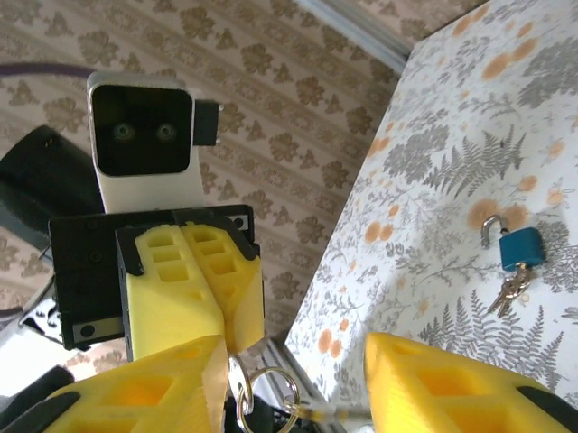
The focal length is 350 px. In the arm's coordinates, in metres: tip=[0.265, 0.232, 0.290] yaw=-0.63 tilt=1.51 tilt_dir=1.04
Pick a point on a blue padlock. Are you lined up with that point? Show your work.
Blue padlock: at (519, 248)
Where the gripper would land if lowered straight down: right of the picture
Gap right in the picture ≈ 0.007 m (as if seen from straight overhead; perspective puts the point's pixel left of the landing spot)
Gap up in the picture ≈ 0.207 m
Picture right, in the arm's axes = (cos(yaw), sin(yaw)) = (cos(-0.63), sin(-0.63)) = (0.808, -0.589)
Picture up, in the arm's axes = (-sin(yaw), cos(yaw)) = (0.589, 0.808)
Move = gap right × picture right + gap up × picture up = 0.007 × (0.808, -0.589) + 0.207 × (0.589, 0.808) = (0.128, 0.163) m
New position = tip + move = (0.265, 0.232) + (0.128, 0.163) = (0.393, 0.395) m
Length of the move = √(0.128² + 0.163²) = 0.207 m
Lined up (within 0.02 m)? 0.207 ≥ 0.02, so no
